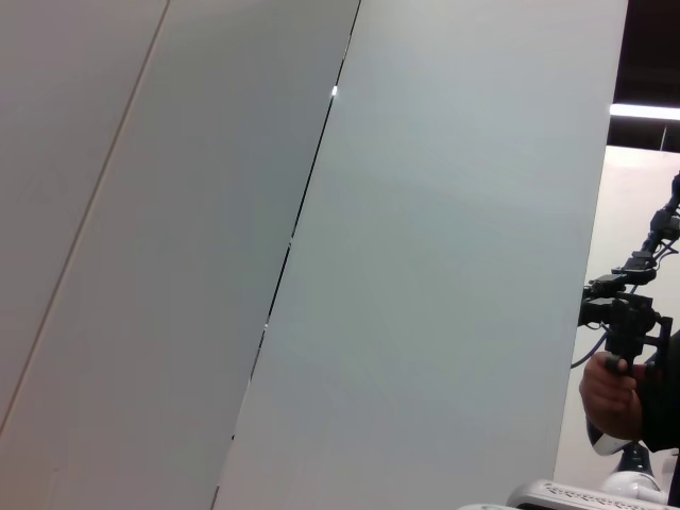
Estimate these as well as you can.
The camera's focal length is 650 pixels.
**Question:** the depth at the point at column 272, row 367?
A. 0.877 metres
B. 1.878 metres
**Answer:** A

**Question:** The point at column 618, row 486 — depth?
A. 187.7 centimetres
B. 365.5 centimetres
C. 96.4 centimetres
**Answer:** A

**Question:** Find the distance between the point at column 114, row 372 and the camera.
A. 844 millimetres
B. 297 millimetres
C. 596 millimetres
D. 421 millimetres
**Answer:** C

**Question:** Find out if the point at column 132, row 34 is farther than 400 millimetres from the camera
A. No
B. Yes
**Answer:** B

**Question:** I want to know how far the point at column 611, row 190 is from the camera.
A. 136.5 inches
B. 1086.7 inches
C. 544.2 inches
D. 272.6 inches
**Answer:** A

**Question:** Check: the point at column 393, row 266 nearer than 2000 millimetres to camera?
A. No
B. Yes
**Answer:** B

